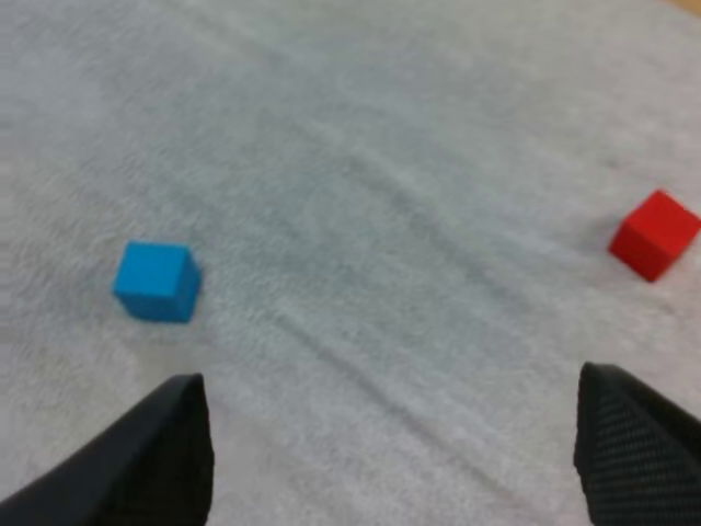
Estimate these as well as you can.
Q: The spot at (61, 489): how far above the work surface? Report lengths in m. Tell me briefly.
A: The spot at (61, 489) is 0.345 meters above the work surface.
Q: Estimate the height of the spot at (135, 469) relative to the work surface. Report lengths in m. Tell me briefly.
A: Measured up from the work surface, the spot at (135, 469) is at 0.339 meters.
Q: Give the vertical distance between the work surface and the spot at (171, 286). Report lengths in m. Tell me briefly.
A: Measured up from the work surface, the spot at (171, 286) is at 0.041 meters.
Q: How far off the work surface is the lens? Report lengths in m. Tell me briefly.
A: The camera is 0.420 meters above the work surface.
